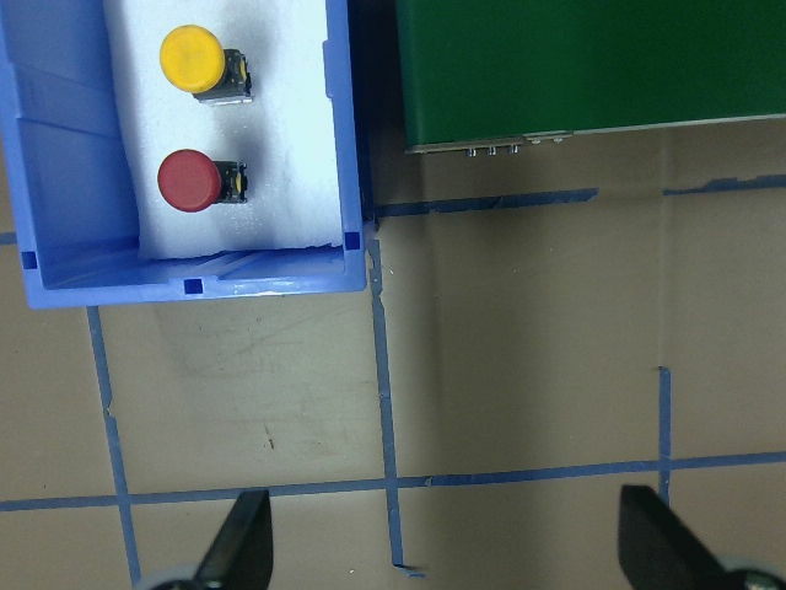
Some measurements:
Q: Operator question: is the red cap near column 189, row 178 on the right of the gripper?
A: Nope.
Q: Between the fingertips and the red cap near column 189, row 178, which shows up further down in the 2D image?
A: The fingertips.
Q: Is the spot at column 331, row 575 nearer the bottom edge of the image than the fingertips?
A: Yep.
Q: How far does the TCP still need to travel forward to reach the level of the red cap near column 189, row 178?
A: About 20.4 cm.
